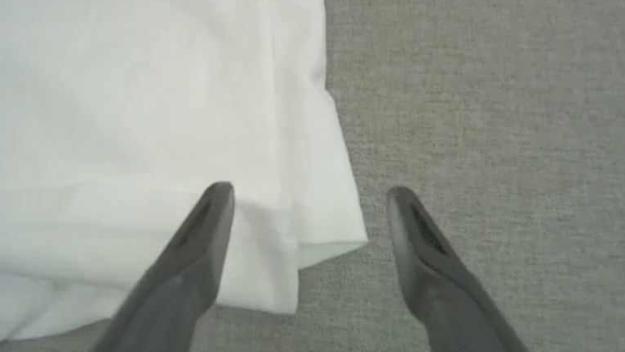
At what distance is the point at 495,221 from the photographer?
5.68 inches

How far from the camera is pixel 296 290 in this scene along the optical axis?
0.448 ft

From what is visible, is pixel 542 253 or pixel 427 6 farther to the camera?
pixel 427 6

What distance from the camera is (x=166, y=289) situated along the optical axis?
0.073 metres

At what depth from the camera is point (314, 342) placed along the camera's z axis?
5.24 inches

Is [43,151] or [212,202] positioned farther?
[43,151]

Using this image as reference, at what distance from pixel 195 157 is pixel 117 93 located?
43 mm

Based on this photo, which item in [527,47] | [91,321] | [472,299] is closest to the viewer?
[472,299]

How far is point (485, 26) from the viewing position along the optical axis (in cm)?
16.6

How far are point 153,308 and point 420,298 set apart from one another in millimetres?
51

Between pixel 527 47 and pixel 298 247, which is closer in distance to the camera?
pixel 298 247

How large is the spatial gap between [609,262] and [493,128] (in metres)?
0.058

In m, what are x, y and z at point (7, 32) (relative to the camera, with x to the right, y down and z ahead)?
(-0.133, -0.063, 0.165)

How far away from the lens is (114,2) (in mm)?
168

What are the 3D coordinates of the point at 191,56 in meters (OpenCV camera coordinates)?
(-0.048, -0.048, 0.157)

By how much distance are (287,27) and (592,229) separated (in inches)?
5.11

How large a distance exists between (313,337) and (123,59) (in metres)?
0.129

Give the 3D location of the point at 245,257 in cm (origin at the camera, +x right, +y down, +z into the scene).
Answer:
(-2.3, 2.8, 13.7)

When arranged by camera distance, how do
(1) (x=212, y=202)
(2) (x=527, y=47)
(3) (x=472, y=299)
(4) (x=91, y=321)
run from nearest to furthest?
(3) (x=472, y=299) → (1) (x=212, y=202) → (4) (x=91, y=321) → (2) (x=527, y=47)

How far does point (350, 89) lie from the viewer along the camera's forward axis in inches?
6.36

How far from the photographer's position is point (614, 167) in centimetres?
14.6

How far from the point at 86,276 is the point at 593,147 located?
18.6 cm

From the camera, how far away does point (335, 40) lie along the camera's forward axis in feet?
0.548
